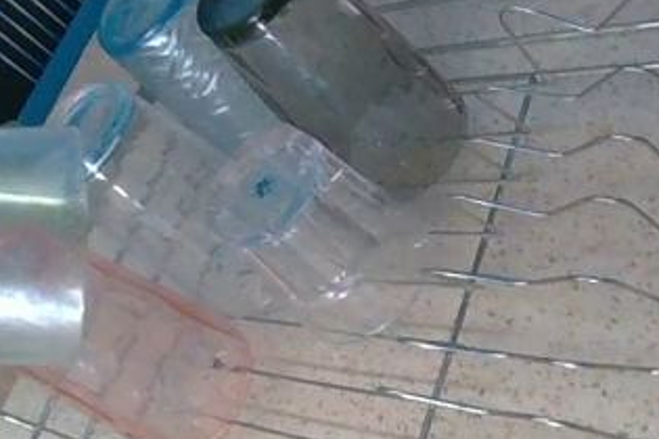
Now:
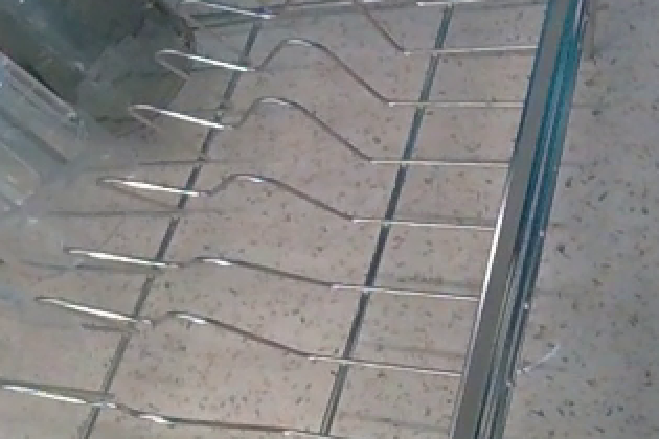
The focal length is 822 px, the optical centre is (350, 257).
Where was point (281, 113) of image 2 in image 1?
[555, 177]
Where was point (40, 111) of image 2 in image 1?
[348, 196]
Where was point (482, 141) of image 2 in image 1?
out of view
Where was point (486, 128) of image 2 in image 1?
out of view
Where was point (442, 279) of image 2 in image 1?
out of view
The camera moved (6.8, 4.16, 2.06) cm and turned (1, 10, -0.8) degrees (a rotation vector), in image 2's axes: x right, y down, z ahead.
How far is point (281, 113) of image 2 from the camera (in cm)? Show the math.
Match in image 1: (555, 177)
Lens distortion: small
Corrected for the turn = (555, 177) rotated by (-1, -10, 0.8) degrees = (408, 195)
Disparity in x = 408 - 281 = 127 px
Pixels from centre = 408 - 350 = 58 px
Depth = (focal length * move right - pixels from centre * move ahead) / disparity = (822 * 6.8 - 58 * 2.06) / 127 = (5589.6 - 119.48) / 127 = 5470.12 / 127 = 43.1 cm
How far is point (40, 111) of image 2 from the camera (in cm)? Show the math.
Match in image 1: (348, 196)
Lens distortion: small
Corrected for the turn = (348, 196) rotated by (-1, -10, 0.8) degrees = (204, 209)
Disparity in x = 204 - 40 = 164 px
Pixels from centre = 204 - 350 = -146 px
Depth = (focal length * move right - pixels from centre * move ahead) / disparity = (822 * 6.8 - (-146) * 2.06) / 164 = (5589.6 - (-300.76)) / 164 = 5890.36 / 164 = 35.9 cm
